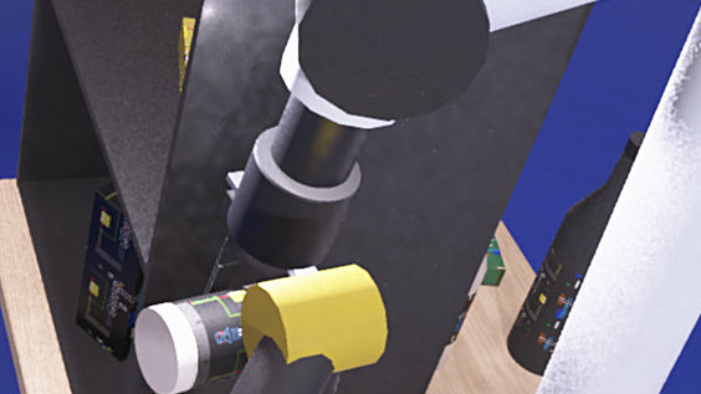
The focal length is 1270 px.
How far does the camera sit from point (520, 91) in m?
0.939

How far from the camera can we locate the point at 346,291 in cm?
69.2

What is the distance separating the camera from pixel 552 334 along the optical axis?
4.425 feet

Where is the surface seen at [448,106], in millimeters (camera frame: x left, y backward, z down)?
(-70, -922, -65)

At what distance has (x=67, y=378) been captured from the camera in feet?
4.007

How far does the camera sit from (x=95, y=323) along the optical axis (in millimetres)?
1243

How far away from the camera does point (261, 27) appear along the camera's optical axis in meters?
0.811

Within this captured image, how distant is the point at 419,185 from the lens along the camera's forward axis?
97.1 centimetres

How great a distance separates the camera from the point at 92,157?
1.415 metres

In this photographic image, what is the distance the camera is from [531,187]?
8.905ft
